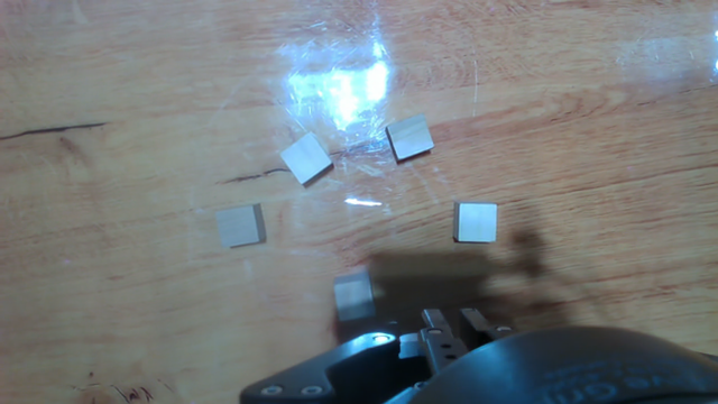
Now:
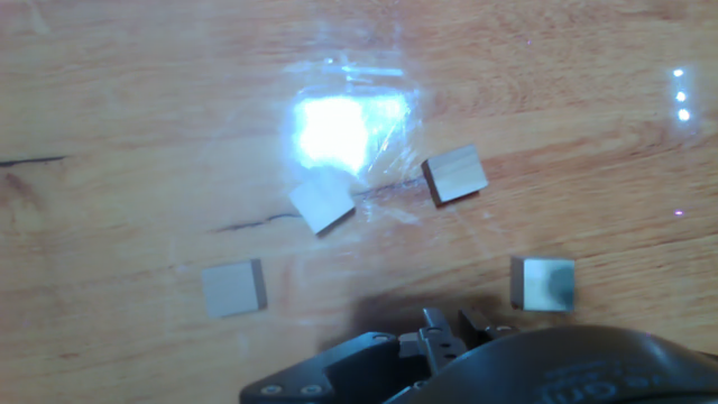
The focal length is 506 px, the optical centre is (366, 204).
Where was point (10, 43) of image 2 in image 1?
[54, 31]
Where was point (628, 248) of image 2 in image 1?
[547, 194]
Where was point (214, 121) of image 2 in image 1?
[221, 95]
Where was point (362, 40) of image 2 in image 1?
[338, 28]
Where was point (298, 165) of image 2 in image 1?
[288, 130]
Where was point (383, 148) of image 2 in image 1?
[355, 116]
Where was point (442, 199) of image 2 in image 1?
[399, 157]
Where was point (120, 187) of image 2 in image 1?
[149, 148]
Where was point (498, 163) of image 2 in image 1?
[446, 128]
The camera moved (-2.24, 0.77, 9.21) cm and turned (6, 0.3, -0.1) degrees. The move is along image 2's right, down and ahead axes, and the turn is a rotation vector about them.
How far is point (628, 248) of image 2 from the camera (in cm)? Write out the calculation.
Match in image 1: (547, 194)
Lens distortion: small
With the camera's turn undone = (547, 194) rotated by (-6, -0.3, 0.1) degrees = (545, 247)
Disparity in x = 545 - 628 = -83 px
Pixels from centre = 545 - 366 = 179 px
Depth = (focal length * move right - pixels from centre * move ahead) / disparity = (506 * (-2.24) - 179 * 9.21) / (-83) = (-1133.44 - 1648.59) / (-83) = -2782.03 / (-83) = 33.5 cm
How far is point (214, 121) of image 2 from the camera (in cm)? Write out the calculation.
Match in image 1: (221, 95)
Lens distortion: small
With the camera's turn undone = (221, 95) rotated by (-6, -0.3, 0.1) degrees = (221, 149)
Disparity in y = 149 - 121 = 28 px
Pixels from centre = 149 - 204 = -55 px
Depth = (focal length * move down - pixels from centre * move ahead) / disparity = (506 * 0.77 - (-55) * 9.21) / 28 = (389.62 - (-506.55)) / 28 = 896.17 / 28 = 32.0 cm
